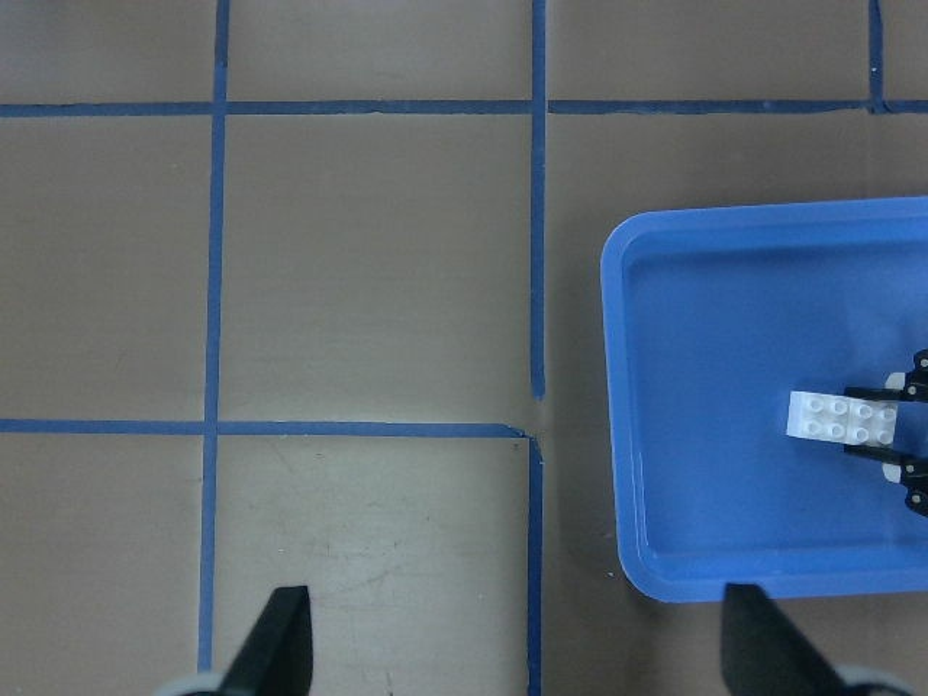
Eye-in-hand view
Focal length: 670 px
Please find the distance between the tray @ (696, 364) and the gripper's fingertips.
36.4 cm
